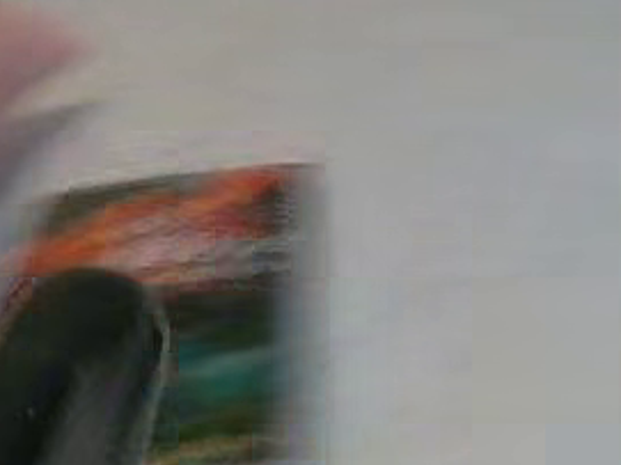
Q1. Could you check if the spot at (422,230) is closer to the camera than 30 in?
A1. yes

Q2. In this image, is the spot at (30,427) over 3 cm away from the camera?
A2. yes

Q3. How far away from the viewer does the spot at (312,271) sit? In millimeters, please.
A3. 419

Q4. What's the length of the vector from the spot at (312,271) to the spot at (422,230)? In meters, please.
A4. 0.057

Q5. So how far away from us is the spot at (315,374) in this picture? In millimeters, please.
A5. 361

